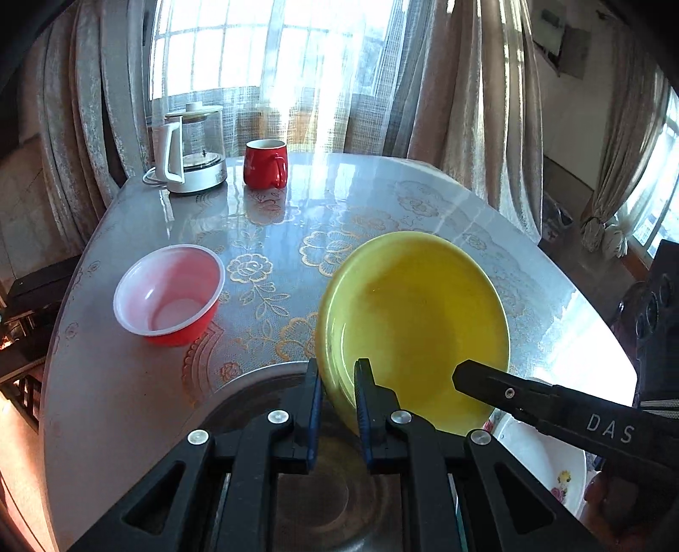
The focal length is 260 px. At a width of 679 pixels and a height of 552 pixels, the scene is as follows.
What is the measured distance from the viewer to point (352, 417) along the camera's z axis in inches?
3.78

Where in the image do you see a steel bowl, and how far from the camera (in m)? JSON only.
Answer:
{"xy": [271, 396], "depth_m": 0.158}

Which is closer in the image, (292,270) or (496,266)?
(292,270)

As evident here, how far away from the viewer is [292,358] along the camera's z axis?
23.0 cm

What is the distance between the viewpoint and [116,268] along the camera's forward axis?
0.884 feet

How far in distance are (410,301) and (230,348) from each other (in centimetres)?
16.9

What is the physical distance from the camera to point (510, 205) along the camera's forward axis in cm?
112.1

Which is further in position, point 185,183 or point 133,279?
point 185,183

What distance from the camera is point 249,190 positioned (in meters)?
0.47

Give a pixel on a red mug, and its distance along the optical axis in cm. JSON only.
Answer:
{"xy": [265, 163], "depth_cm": 43.6}

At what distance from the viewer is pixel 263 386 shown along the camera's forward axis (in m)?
0.15

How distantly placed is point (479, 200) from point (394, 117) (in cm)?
54.9

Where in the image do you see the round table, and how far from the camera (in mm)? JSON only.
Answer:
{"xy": [424, 204], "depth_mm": 550}

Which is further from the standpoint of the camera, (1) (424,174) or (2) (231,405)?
(1) (424,174)

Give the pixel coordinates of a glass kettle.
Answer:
(190, 148)

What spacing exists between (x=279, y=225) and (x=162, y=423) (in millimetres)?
313

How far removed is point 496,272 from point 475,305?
1.044 ft

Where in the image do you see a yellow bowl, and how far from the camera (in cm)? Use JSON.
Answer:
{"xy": [414, 323], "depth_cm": 16.0}

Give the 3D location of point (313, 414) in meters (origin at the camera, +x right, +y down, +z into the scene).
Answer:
(-0.009, 0.046, 0.078)

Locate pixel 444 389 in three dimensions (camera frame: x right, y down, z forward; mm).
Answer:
(66, 69, 141)

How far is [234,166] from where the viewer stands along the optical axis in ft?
1.86

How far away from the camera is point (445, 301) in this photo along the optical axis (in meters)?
0.16
